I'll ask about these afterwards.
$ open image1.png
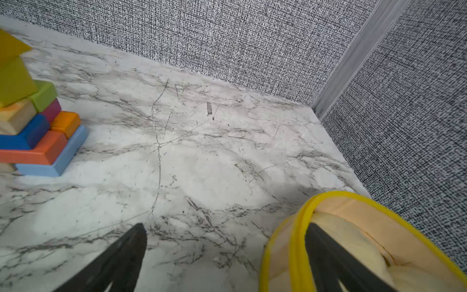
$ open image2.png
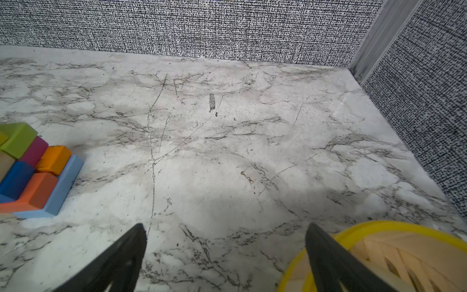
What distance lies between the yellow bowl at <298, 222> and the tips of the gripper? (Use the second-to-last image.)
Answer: roughly 6.8 centimeters
